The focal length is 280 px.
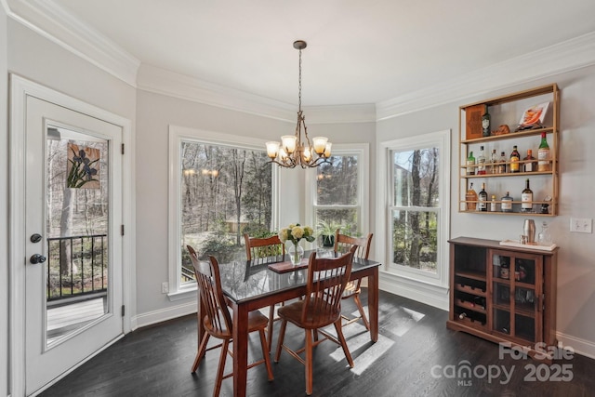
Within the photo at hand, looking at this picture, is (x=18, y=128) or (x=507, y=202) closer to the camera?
(x=18, y=128)

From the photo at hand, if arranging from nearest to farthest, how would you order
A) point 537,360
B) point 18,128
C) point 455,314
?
point 18,128, point 537,360, point 455,314

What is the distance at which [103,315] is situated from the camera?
2510mm

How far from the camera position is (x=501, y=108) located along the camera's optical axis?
114 inches

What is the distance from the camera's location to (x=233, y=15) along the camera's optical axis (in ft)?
6.72

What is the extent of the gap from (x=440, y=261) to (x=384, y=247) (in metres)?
0.74

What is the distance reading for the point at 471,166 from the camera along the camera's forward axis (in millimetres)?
2963

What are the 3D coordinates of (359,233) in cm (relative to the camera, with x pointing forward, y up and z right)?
(412, -52, 91)

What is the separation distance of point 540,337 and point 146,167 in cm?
395

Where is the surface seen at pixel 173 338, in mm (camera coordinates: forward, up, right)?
(2682, -1342, -1187)

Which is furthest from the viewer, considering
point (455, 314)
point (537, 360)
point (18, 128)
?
point (455, 314)

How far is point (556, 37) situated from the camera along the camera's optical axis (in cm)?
235

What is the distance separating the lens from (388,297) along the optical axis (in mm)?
3768

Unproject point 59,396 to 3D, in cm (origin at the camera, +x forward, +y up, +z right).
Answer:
(191, -135, -162)

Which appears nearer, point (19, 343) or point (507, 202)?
point (19, 343)

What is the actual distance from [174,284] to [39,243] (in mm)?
1395

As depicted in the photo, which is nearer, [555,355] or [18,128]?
[18,128]

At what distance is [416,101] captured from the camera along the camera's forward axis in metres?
3.60

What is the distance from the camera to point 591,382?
206cm

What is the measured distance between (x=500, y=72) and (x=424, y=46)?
1.03 m

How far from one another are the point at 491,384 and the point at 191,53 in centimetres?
366

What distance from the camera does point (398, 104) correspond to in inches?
149

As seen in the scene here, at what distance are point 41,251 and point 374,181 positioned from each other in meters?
3.65
